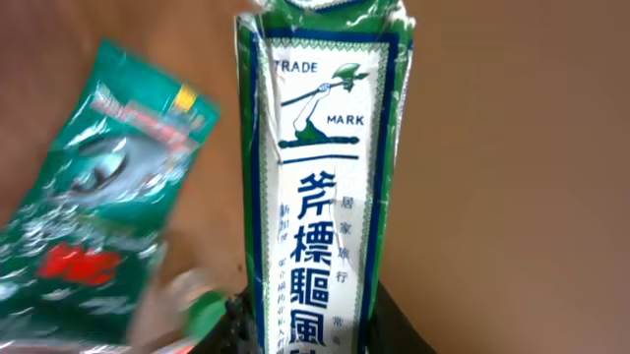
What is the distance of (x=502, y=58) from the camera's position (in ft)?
1.324

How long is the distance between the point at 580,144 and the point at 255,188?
0.468m

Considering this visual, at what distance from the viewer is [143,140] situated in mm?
337

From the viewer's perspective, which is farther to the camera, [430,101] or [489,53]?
[430,101]

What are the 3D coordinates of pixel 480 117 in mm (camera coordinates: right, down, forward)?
(238, -87, 461)

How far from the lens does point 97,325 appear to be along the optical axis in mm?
349

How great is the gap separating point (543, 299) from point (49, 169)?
2.328 ft

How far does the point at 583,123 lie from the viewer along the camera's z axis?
0.375 meters

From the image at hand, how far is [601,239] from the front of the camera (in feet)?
1.389

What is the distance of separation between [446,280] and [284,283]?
0.708 meters

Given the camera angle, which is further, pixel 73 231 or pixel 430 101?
pixel 430 101

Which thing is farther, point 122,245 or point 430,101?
point 430,101

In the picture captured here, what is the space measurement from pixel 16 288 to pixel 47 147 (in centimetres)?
13.2

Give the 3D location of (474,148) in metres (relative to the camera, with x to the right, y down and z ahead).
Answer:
(0.244, -0.044, 0.491)

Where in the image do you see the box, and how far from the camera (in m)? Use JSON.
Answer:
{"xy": [320, 187], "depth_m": 0.064}

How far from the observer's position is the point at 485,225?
54.6cm

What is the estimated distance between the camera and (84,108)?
0.306 metres

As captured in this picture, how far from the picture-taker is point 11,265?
0.941 ft
